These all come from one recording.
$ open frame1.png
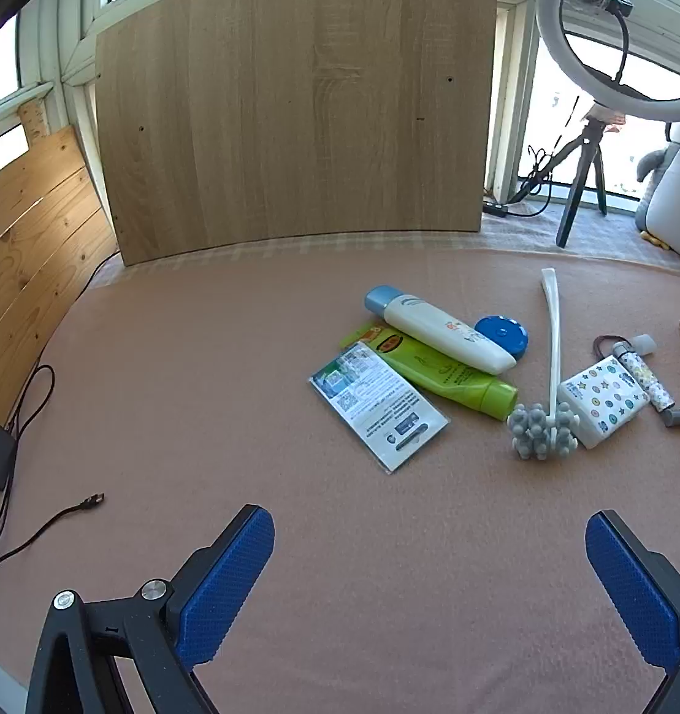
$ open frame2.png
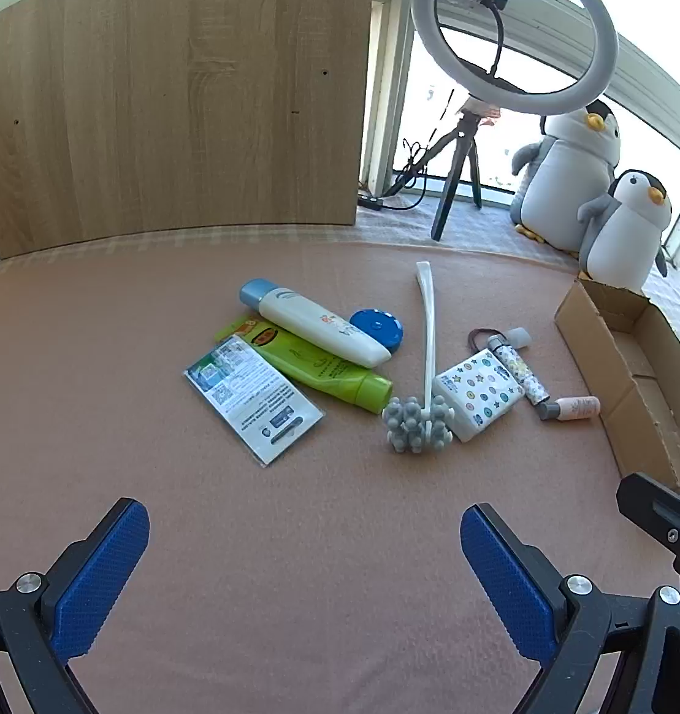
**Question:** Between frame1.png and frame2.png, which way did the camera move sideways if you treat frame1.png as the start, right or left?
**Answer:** right

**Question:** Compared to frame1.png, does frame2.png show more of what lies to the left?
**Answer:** no

